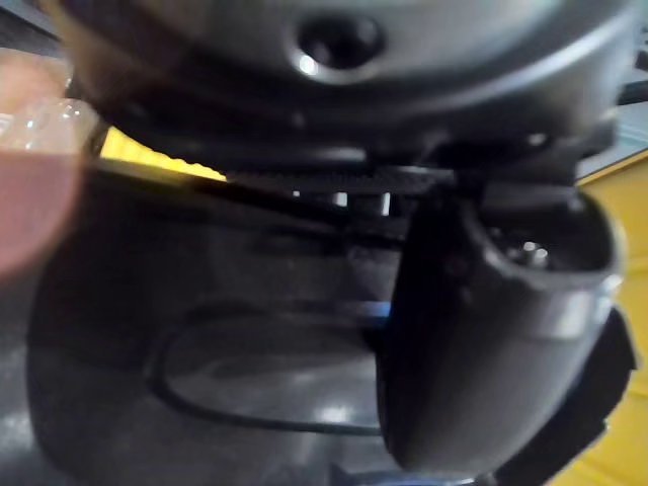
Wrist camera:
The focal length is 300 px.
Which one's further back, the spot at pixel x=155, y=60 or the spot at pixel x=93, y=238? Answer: the spot at pixel x=93, y=238
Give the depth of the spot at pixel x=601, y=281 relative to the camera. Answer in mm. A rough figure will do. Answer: about 45 millimeters
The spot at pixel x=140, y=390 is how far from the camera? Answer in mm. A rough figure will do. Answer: about 84 millimeters
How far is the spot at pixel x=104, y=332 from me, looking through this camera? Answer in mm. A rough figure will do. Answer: about 88 millimeters
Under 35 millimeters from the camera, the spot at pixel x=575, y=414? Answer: no
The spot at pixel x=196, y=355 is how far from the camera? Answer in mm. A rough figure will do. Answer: about 80 millimeters
